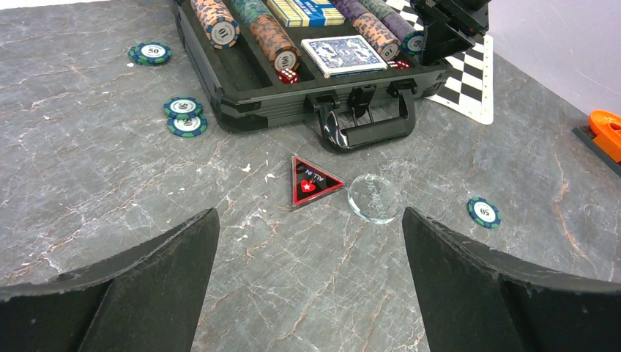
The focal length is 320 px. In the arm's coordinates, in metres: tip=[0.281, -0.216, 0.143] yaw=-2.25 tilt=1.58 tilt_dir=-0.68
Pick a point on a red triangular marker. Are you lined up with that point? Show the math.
Red triangular marker: pixel (315, 183)
Going straight down, the gripper lands at: (277, 307)
Offset right in the picture ≈ 0.029 m
Offset up in the picture ≈ 0.121 m
Picture right, in the arm's axes = (cos(yaw), sin(yaw)) = (cos(-2.25), sin(-2.25)) = (-0.628, -0.778)
Picture up, in the arm's axes = (-sin(yaw), cos(yaw)) = (0.778, -0.628)
Move = offset right · picture right + offset up · picture up = 0.029 · (-0.628, -0.778) + 0.121 · (0.778, -0.628) = (0.076, -0.099) m
Target = tip + move = (0.281, -0.216) + (0.076, -0.099) = (0.357, -0.315) m
Length of the move = √(0.076² + (-0.099)²) = 0.125 m
Lined up (within 0.02 m)? 0.125 ≥ 0.02, so no
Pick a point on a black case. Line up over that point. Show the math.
Black case: pixel (255, 103)
Going straight down, the gripper lands at: (277, 307)
Offset right in the picture ≈ -0.041 m
Offset up in the picture ≈ 0.175 m
Picture right, in the arm's axes = (cos(yaw), sin(yaw)) = (cos(-2.25), sin(-2.25)) = (-0.628, -0.778)
Picture up, in the arm's axes = (-sin(yaw), cos(yaw)) = (0.778, -0.628)
Move = offset right · picture right + offset up · picture up = -0.041 · (-0.628, -0.778) + 0.175 · (0.778, -0.628) = (0.162, -0.078) m
Target = tip + move = (0.281, -0.216) + (0.162, -0.078) = (0.443, -0.294) m
Length of the move = √(0.162² + (-0.078)²) = 0.180 m
Lined up before moving (within 0.02 m)? 0.180 ≥ 0.02, so no
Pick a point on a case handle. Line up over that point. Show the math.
Case handle: pixel (354, 137)
Going straight down, the gripper lands at: (277, 307)
Offset right in the picture ≈ 0.071 m
Offset up in the picture ≈ 0.182 m
Picture right, in the arm's axes = (cos(yaw), sin(yaw)) = (cos(-2.25), sin(-2.25)) = (-0.628, -0.778)
Picture up, in the arm's axes = (-sin(yaw), cos(yaw)) = (0.778, -0.628)
Move = offset right · picture right + offset up · picture up = 0.071 · (-0.628, -0.778) + 0.182 · (0.778, -0.628) = (0.097, -0.170) m
Target = tip + move = (0.281, -0.216) + (0.097, -0.170) = (0.378, -0.386) m
Length of the move = √(0.097² + (-0.170)²) = 0.196 m
Lined up before moving (within 0.02 m)? 0.196 ≥ 0.02, so no
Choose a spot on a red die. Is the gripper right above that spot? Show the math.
Red die: pixel (288, 76)
Going straight down, the gripper lands at: (277, 307)
Offset right in the picture ≈ -0.012 m, ignoring height (the point only appears right of the landing spot because of the viewpoint)
Offset up in the picture ≈ 0.231 m
Picture right, in the arm's axes = (cos(yaw), sin(yaw)) = (cos(-2.25), sin(-2.25)) = (-0.628, -0.778)
Picture up, in the arm's axes = (-sin(yaw), cos(yaw)) = (0.778, -0.628)
Move = offset right · picture right + offset up · picture up = -0.012 · (-0.628, -0.778) + 0.231 · (0.778, -0.628) = (0.187, -0.136) m
Target = tip + move = (0.281, -0.216) + (0.187, -0.136) = (0.468, -0.352) m
Length of the move = √(0.187² + (-0.136)²) = 0.231 m
Lined up (within 0.02 m)? 0.231 ≥ 0.02, so no
